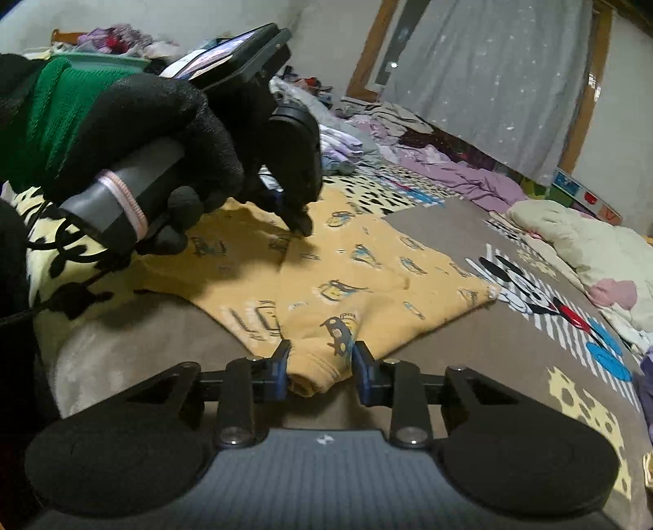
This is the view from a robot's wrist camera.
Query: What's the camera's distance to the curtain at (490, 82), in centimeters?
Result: 130.0 centimeters
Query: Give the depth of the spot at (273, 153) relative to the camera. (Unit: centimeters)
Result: 20.2 centimeters
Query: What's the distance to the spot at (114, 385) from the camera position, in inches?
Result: 4.7 inches
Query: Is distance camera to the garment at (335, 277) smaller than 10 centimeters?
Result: no
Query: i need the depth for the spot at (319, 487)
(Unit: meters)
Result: 0.042 meters
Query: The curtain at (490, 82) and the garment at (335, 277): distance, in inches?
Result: 71.8 inches
